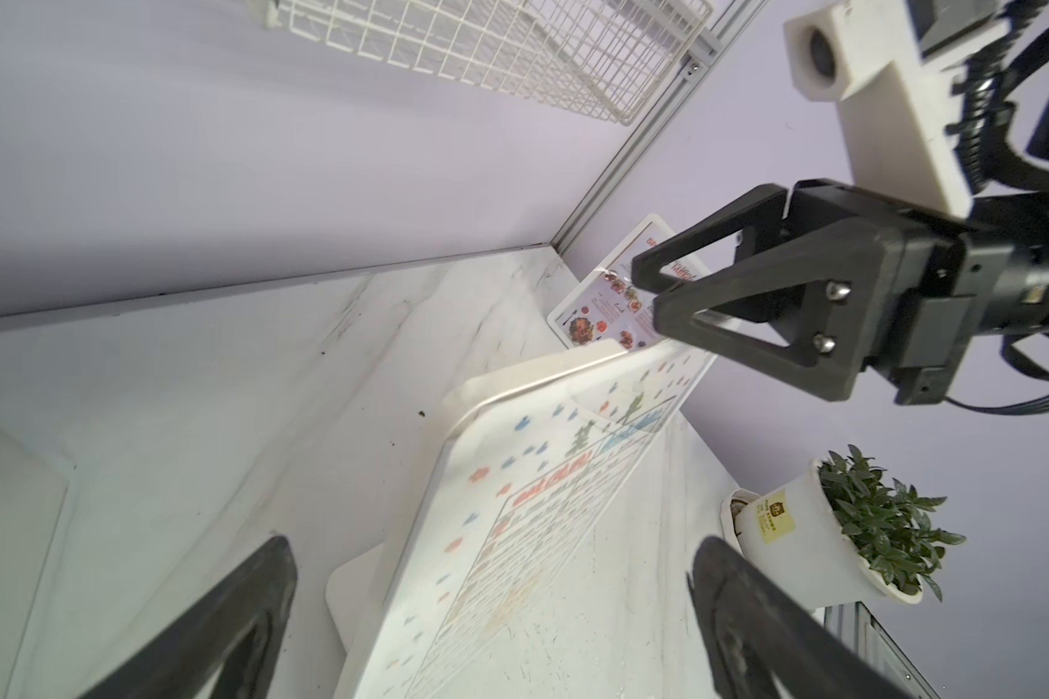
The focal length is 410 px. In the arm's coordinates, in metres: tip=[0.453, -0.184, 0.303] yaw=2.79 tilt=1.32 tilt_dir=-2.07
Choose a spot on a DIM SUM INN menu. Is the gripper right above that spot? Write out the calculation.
DIM SUM INN menu: at (541, 435)
Spot straight below the gripper: (387, 639)
Gap right in the image: about 0.022 m
Gap up in the image: about 0.044 m
Image right, in the arm's axes = (cos(yaw), sin(yaw)) = (cos(2.79), sin(2.79)) = (-0.939, 0.344)
Image up, in the arm's axes = (-sin(yaw), cos(yaw)) = (-0.344, -0.939)
Move = gap right * image right + gap up * image up = 0.022 * (-0.939, 0.344) + 0.044 * (-0.344, -0.939) = (-0.036, -0.034) m
Target = tip + move = (0.453, -0.184) + (-0.036, -0.034) = (0.417, -0.218) m
Length of the move = sqrt((-0.036)^2 + (-0.034)^2) = 0.050 m
Lined up (within 0.02 m)? 0.050 >= 0.02, so no
